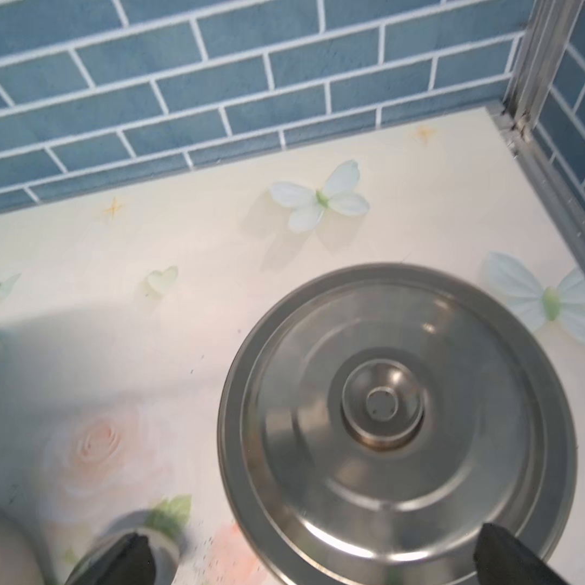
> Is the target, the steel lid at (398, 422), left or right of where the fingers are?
right
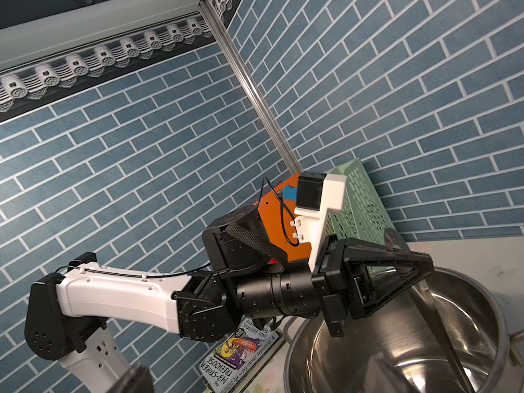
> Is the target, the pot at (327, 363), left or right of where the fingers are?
right
